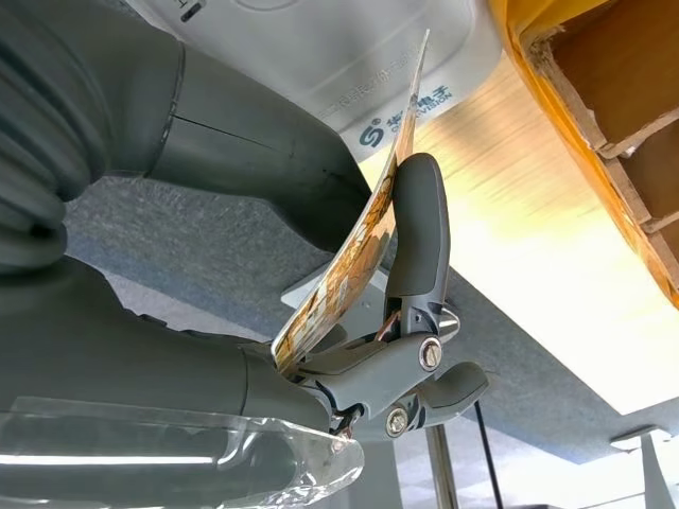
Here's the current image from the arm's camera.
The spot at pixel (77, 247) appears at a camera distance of 53.9 in.
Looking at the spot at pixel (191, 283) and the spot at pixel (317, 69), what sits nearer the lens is the spot at pixel (317, 69).
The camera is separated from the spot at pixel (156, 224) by 51.5 in.
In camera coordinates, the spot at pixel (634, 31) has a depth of 4.9 in.
